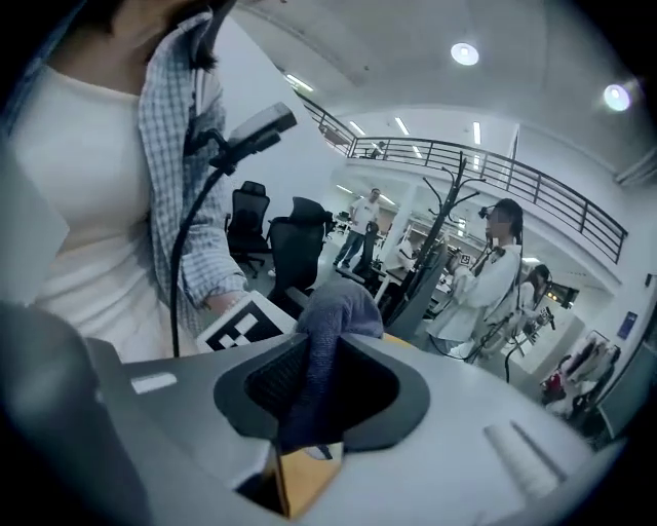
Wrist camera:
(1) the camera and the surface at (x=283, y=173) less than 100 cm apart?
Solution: No.
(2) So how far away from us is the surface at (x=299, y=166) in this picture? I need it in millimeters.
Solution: Roughly 2209 mm.
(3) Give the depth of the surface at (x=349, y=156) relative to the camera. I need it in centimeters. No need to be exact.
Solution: Roughly 432 cm.
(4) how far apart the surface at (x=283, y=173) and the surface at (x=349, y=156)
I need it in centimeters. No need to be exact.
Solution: Roughly 321 cm.
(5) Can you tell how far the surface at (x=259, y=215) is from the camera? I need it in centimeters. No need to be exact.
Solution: Roughly 204 cm.
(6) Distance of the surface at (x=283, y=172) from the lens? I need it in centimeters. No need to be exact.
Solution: Roughly 210 cm.
